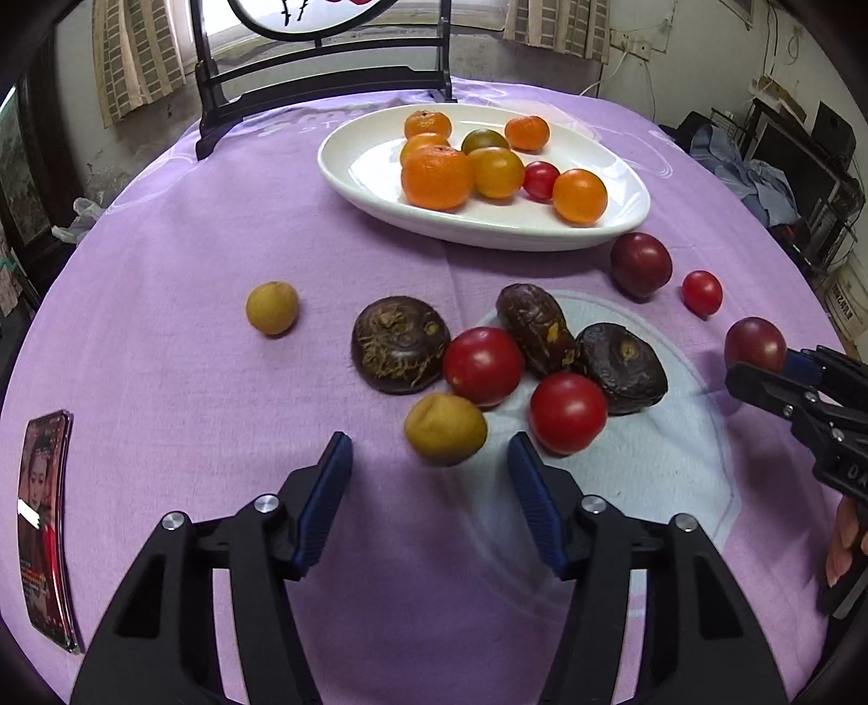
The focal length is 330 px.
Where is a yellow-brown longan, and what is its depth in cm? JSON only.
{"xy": [444, 428], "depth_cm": 10.7}
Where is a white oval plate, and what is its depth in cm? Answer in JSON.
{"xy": [369, 179], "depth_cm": 22.1}
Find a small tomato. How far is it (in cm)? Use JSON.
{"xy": [701, 293], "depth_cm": 15.9}
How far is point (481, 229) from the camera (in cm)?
14.6
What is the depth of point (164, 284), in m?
0.17
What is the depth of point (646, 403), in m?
0.12
